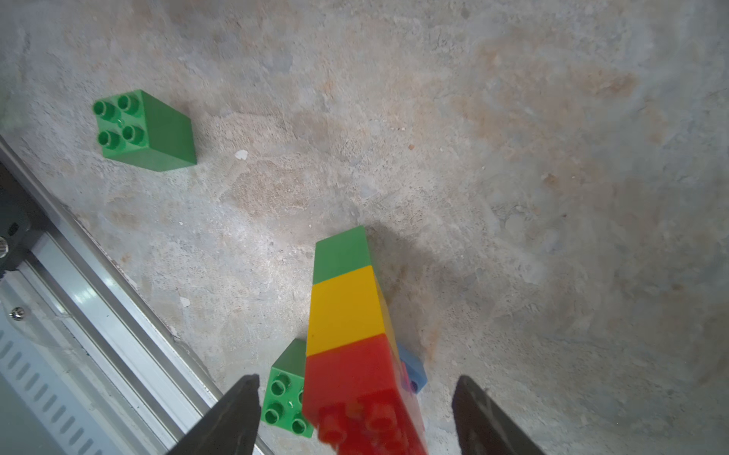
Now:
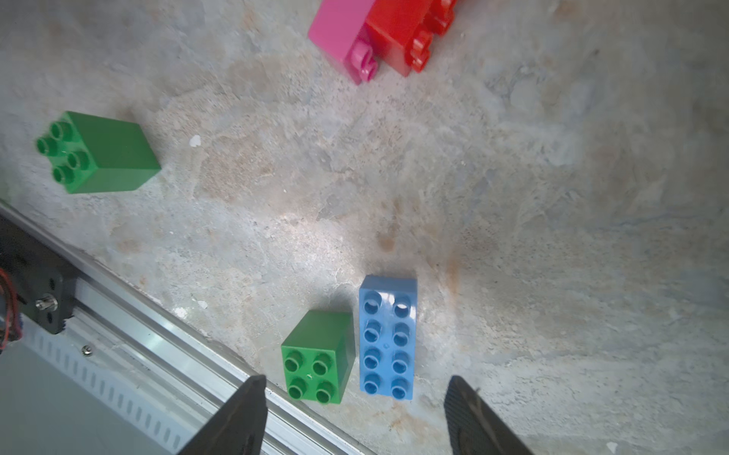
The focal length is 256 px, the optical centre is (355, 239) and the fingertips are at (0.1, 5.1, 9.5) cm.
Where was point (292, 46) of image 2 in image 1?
[356, 120]
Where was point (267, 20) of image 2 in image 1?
[342, 93]
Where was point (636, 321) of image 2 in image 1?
[558, 419]
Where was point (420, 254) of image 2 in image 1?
[410, 317]
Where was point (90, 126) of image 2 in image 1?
[153, 109]
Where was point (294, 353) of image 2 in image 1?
[283, 377]
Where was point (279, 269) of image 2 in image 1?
[280, 291]
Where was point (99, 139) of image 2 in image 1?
[156, 122]
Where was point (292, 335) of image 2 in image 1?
[282, 358]
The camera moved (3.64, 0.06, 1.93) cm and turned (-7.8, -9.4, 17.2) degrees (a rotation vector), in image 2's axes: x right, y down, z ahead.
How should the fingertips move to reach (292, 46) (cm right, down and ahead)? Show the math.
In image 1: (356, 120)
Lens distortion: small
With the camera's turn undone = (356, 120) rotated by (7.8, 9.4, -17.2) degrees = (356, 74)
Disparity in x = 356 - 292 = 64 px
Pixels from centre = 356 - 355 = 1 px
Depth = (focal length · move right - pixels from centre · move ahead) / disparity = (256 · 3.64 - 1 · 1.93) / 64 = (931.84 - 1.93) / 64 = 929.91 / 64 = 14.5 cm
Right of the camera ≈ -3.5 cm
Down from the camera ≈ -10.2 cm
From the fingertips = (right, down, depth) - fingertips = (-3.5, -10.2, 14.5) - (0.1, 5.1, 9.5) = (-3.6, -15.3, 5.0) cm
Between the fingers? no
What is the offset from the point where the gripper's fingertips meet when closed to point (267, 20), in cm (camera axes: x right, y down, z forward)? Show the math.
In image 1: (342, 93)
Lens distortion: small
With the camera's turn undone = (342, 93) rotated by (7.8, 9.4, -17.2) degrees = (332, 50)
Disparity in x = 332 - 267 = 65 px
Pixels from centre = 332 - 355 = -23 px
Depth = (focal length · move right - pixels from centre · move ahead) / disparity = (256 · 3.64 - (-23) · 1.93) / 65 = (931.84 - (-44.39)) / 65 = 976.23 / 65 = 15.0 cm
Right of the camera ≈ -5.1 cm
Down from the camera ≈ -12.0 cm
From the fingertips = (right, down, depth) - fingertips = (-5.1, -12.0, 15.0) - (0.1, 5.1, 9.5) = (-5.2, -17.1, 5.5) cm
Between the fingers? no
